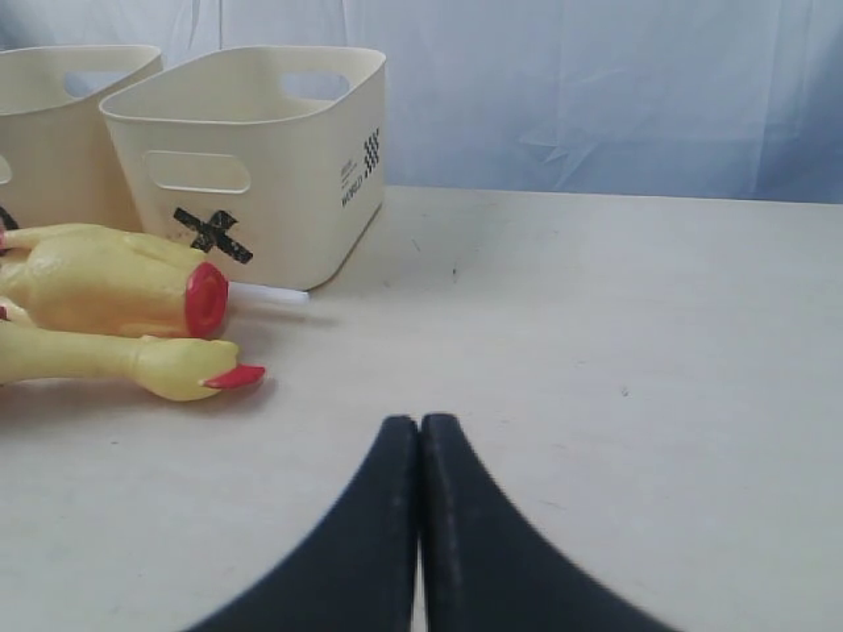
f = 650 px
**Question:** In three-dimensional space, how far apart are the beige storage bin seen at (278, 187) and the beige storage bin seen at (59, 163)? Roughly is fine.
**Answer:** approx. 7 inches

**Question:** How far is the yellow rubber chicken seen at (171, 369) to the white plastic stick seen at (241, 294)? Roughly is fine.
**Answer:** approx. 5 inches

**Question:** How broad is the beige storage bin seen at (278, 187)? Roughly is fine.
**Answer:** approx. 9 inches

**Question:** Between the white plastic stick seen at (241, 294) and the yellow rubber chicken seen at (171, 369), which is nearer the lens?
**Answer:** the yellow rubber chicken

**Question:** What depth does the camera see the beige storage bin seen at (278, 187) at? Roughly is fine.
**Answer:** approx. 18 inches

